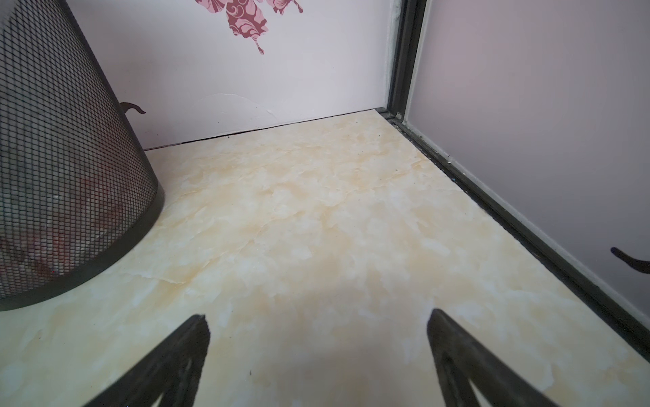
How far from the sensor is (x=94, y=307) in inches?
7.95

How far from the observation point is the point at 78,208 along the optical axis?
0.200 meters

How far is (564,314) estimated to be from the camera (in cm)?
17.5

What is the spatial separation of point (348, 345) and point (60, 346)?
0.742ft

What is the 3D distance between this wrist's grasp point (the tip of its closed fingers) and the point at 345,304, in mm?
104

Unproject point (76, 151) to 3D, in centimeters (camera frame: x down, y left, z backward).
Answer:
(-3.4, 20.0, -18.9)

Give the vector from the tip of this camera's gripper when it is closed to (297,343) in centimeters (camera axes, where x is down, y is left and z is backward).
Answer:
(5.3, 1.5, -7.7)

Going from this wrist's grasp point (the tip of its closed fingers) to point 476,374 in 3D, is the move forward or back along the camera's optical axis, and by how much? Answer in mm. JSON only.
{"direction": "back", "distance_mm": 24}

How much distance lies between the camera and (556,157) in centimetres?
25.2

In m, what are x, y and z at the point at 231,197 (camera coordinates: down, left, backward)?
(0.003, 0.111, -0.296)

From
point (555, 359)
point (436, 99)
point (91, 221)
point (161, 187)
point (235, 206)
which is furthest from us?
point (436, 99)

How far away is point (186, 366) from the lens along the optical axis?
8.2 centimetres

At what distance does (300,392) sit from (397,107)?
0.485m

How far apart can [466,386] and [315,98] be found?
0.463 m

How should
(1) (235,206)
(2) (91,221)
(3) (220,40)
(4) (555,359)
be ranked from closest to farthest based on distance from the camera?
(4) (555,359)
(2) (91,221)
(1) (235,206)
(3) (220,40)

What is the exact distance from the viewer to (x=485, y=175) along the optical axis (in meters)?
0.336

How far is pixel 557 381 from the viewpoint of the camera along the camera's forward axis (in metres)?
0.148

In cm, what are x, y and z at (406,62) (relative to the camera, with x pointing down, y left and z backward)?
(-24.0, -17.4, -44.2)

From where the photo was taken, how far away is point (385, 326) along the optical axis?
0.177 meters

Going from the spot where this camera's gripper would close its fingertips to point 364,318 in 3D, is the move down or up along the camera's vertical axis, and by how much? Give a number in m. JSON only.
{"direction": "down", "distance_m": 0.041}

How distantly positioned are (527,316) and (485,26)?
327 millimetres

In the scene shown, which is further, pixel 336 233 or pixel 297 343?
pixel 336 233

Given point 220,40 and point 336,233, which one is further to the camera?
point 220,40

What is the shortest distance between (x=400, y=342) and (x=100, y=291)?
269 mm

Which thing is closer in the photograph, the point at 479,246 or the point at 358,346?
the point at 358,346

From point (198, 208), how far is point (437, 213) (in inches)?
11.22

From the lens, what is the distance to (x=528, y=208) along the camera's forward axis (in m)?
0.288
